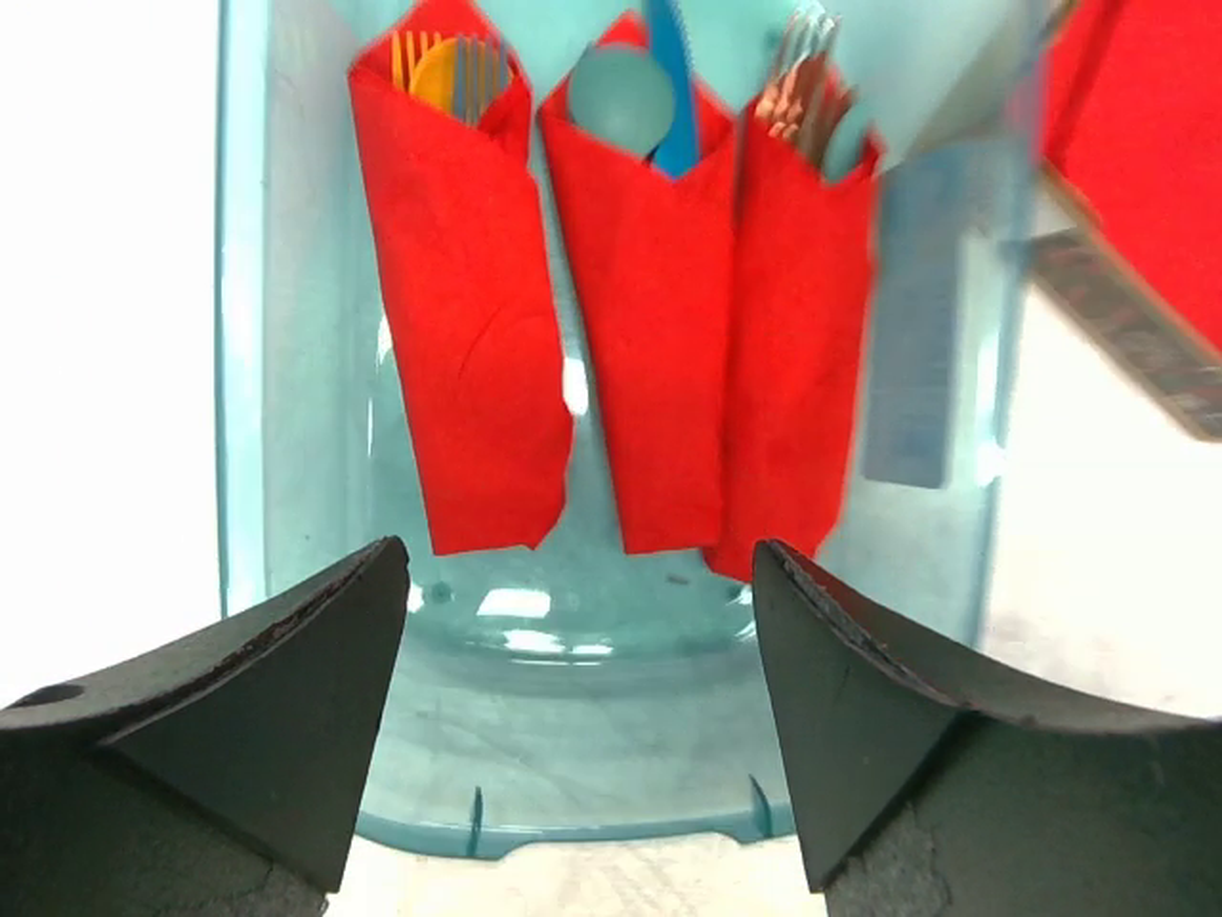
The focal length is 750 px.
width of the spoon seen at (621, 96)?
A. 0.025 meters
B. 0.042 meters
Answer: B. 0.042 meters
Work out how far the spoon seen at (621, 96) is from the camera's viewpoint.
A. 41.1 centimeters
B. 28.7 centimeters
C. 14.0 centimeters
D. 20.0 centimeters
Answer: B. 28.7 centimeters
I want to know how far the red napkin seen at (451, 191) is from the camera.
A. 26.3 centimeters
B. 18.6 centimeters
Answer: A. 26.3 centimeters
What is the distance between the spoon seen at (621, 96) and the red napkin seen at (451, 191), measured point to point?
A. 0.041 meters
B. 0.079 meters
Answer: B. 0.079 meters
